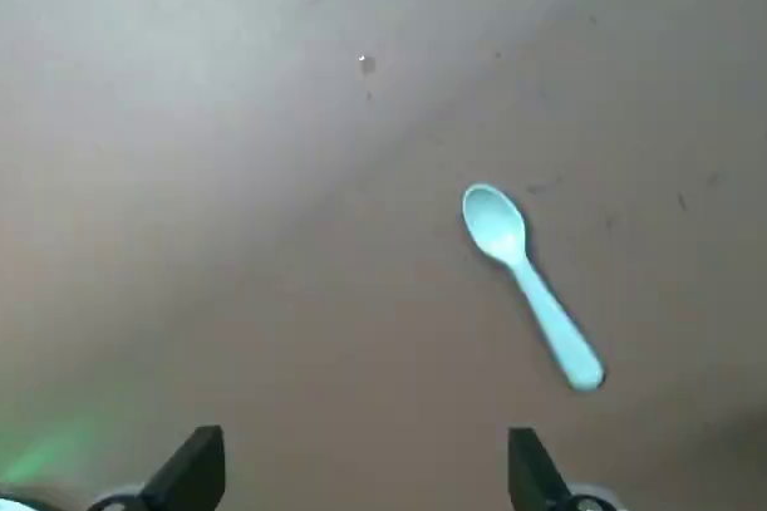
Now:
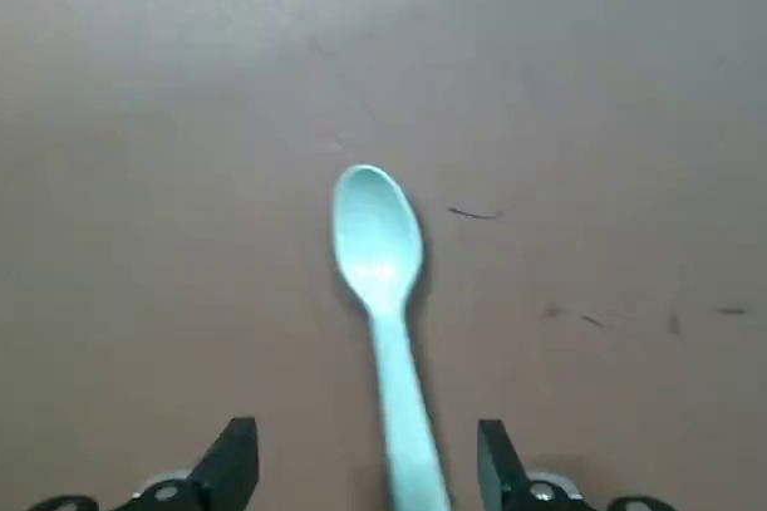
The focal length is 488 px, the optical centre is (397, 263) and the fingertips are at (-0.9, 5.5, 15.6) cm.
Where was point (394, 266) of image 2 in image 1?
[511, 234]
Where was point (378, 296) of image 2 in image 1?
[509, 254]
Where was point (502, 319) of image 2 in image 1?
[583, 238]
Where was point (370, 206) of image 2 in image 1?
[485, 207]
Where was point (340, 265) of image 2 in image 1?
[480, 245]
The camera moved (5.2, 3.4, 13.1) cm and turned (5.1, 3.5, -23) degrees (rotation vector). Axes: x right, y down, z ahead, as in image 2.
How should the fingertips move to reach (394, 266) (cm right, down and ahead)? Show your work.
Same point in image 1: (511, 234)
Lens distortion: small
Corrected for the turn = (511, 234) rotated by (-5.1, -3.5, 23) degrees = (475, 317)
Parallax in x = 475 - 394 = 81 px
Pixels from centre = 475 - 397 = 78 px
Depth = (focal length * move right - pixels from centre * move ahead) / parallax = (488 * 5.2 - 78 * 13.1) / 81 = (2537.6 - 1021.8) / 81 = 1515.8 / 81 = 18.7 cm
Right of the camera = (x - centre x) * depth / focal length = (394 - 397) * 18.7 / 488 = -0.1 cm
Down from the camera = (y - centre y) * depth / focal length = (266 - 263) * 18.7 / 488 = 0.1 cm
From the fingertips = (right, down, depth) - fingertips = (-0.1, 0.1, 18.7) - (-0.9, 5.5, 15.6) = (0.8, -5.4, 3.1) cm
Between the fingers? no
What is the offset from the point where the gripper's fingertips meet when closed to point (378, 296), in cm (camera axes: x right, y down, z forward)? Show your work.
Same point in image 1: (509, 254)
Lens distortion: small
Corrected for the turn = (509, 254) rotated by (-5.1, -3.5, 23) degrees = (465, 335)
Parallax in x = 465 - 378 = 87 px
Pixels from centre = 465 - 397 = 68 px
Depth = (focal length * move right - pixels from centre * move ahead) / parallax = (488 * 5.2 - 68 * 13.1) / 87 = (2537.6 - 890.8) / 87 = 1646.8 / 87 = 18.9 cm
Right of the camera = (x - centre x) * depth / focal length = (378 - 397) * 18.9 / 488 = -0.7 cm
Down from the camera = (y - centre y) * depth / focal length = (296 - 263) * 18.9 / 488 = 1.3 cm
From the fingertips = (right, down, depth) - fingertips = (-0.7, 1.3, 18.9) - (-0.9, 5.5, 15.6) = (0.2, -4.2, 3.3) cm
Between the fingers? no
